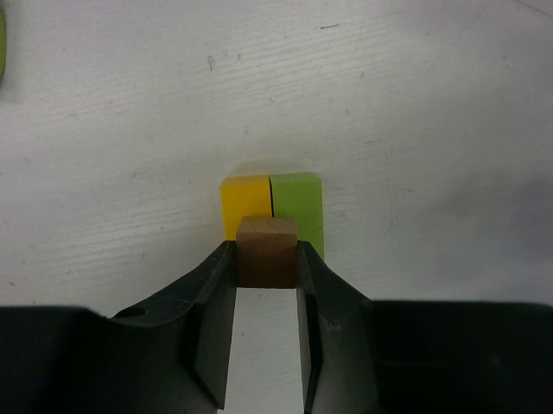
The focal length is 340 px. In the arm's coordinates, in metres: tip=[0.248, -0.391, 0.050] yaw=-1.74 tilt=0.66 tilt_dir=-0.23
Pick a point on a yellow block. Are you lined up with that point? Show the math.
Yellow block: pixel (245, 203)
Spot straight below the gripper: (263, 265)
Error right in the picture: about -0.008 m
Error up in the picture: about 0.024 m
Picture right, in the arm's axes = (cos(yaw), sin(yaw)) = (cos(-1.74), sin(-1.74)) = (-0.168, -0.986)
Picture up, in the arm's axes = (-sin(yaw), cos(yaw)) = (0.986, -0.168)
Move = error right * picture right + error up * picture up = -0.008 * (-0.168, -0.986) + 0.024 * (0.986, -0.168) = (0.025, 0.004) m
New position = tip + move = (0.248, -0.391) + (0.025, 0.004) = (0.273, -0.387) m
Distance to move = sqrt(0.025^2 + 0.004^2) = 0.025 m
Lined up (within 0.02 m)? 0.025 >= 0.02, so no
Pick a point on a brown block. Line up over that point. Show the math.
Brown block: pixel (267, 246)
Spot straight below the gripper: (263, 265)
Error right in the picture: about 0.002 m
Error up in the picture: about 0.011 m
Picture right, in the arm's axes = (cos(yaw), sin(yaw)) = (cos(-1.74), sin(-1.74)) = (-0.168, -0.986)
Picture up, in the arm's axes = (-sin(yaw), cos(yaw)) = (0.986, -0.168)
Move = error right * picture right + error up * picture up = 0.002 * (-0.168, -0.986) + 0.011 * (0.986, -0.168) = (0.011, -0.004) m
New position = tip + move = (0.248, -0.391) + (0.011, -0.004) = (0.259, -0.395) m
Distance to move = sqrt(0.011^2 + (-0.004)^2) = 0.012 m
Lined up already (within 0.02 m)? 0.012 < 0.02, so yes
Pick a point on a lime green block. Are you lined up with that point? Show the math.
Lime green block: pixel (301, 203)
Spot straight below the gripper: (263, 265)
Error right in the picture: about 0.018 m
Error up in the picture: about 0.024 m
Picture right, in the arm's axes = (cos(yaw), sin(yaw)) = (cos(-1.74), sin(-1.74)) = (-0.168, -0.986)
Picture up, in the arm's axes = (-sin(yaw), cos(yaw)) = (0.986, -0.168)
Move = error right * picture right + error up * picture up = 0.018 * (-0.168, -0.986) + 0.024 * (0.986, -0.168) = (0.021, -0.022) m
New position = tip + move = (0.248, -0.391) + (0.021, -0.022) = (0.269, -0.413) m
Distance to move = sqrt(0.021^2 + (-0.022)^2) = 0.030 m
Lined up (within 0.02 m)? 0.030 >= 0.02, so no
